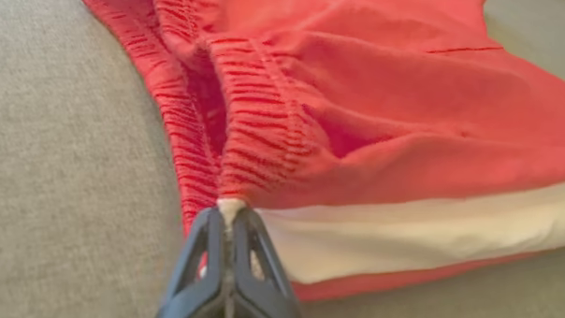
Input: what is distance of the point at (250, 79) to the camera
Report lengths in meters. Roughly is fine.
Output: approx. 0.13 meters
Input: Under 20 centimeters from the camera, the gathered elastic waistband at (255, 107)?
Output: yes
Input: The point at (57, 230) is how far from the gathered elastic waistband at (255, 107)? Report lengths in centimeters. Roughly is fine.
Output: approx. 7 centimeters
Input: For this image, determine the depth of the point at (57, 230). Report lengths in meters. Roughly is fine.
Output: approx. 0.13 meters
